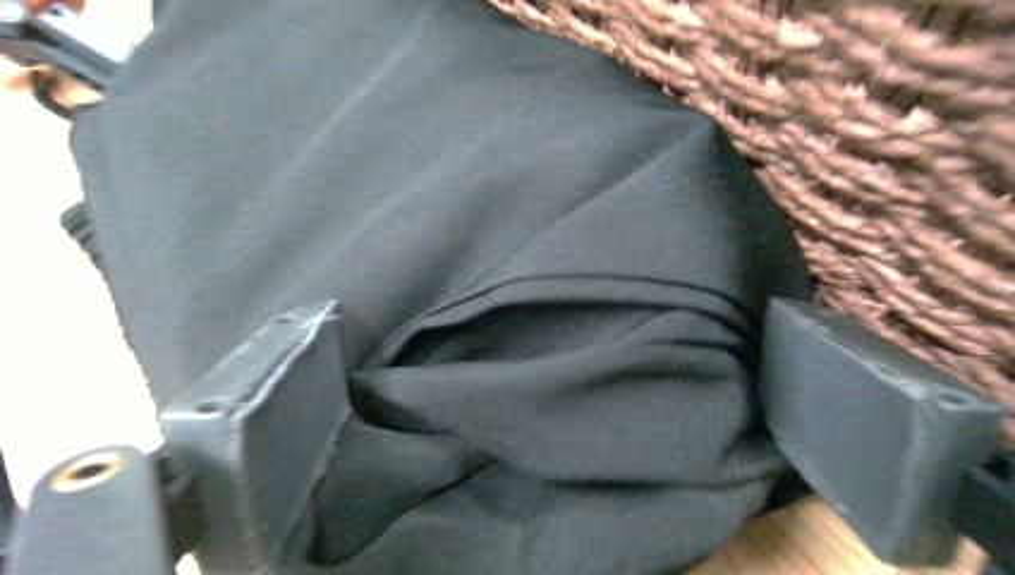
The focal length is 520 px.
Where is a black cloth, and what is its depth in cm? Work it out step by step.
Position in the image: (389, 156)
Opposite edges: (112, 283), (809, 289)
Apparent size = sqrt((809 - 112)^2 + (289 - 283)^2) = 697 px
Physical size: about 15.0 cm
Distance from the camera = focal length * physical size / apparent size = 520 * 15.0 / 697 = 11.2 cm
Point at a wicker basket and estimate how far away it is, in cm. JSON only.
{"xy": [855, 89], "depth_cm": 8.5}
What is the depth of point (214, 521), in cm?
6.1
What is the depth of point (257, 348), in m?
0.074
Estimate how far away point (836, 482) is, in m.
0.074
